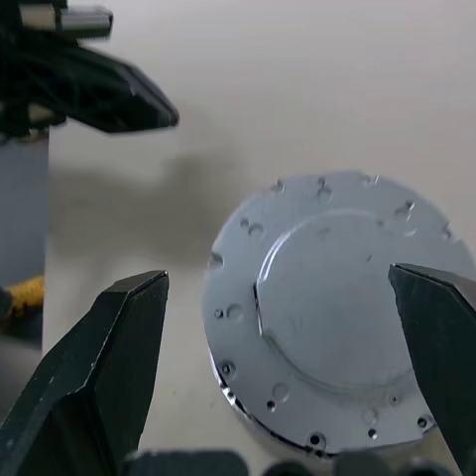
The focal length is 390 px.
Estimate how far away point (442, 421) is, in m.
0.078
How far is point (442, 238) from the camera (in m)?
0.120
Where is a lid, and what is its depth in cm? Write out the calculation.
Position in the image: (338, 306)
Endpoints: (291, 444), (371, 174)
Apparent size = √((371 - 291)² + (444 - 174)²) = 282 px
Actual size ≈ 8.5 cm
Depth = focal length × actual size / apparent size = 390 × 8.5 / 282 = 11.8 cm
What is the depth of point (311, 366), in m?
0.108
